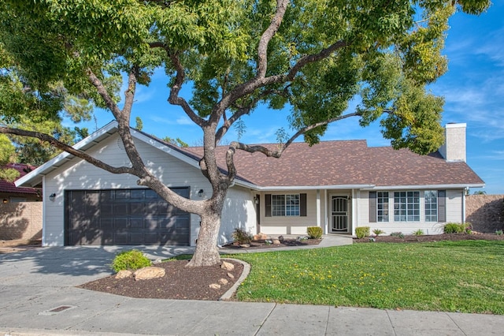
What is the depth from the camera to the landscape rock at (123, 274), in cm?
866.4
